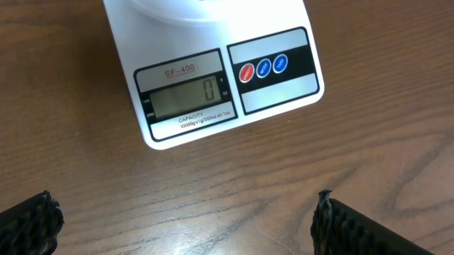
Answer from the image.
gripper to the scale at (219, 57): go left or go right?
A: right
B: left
A
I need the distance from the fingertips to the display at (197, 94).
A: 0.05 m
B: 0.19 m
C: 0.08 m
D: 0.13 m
D
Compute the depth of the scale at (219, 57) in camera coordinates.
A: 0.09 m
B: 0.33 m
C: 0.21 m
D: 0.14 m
C
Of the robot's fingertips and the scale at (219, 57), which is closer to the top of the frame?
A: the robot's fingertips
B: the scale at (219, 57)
B
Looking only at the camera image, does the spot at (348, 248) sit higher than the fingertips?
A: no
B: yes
A
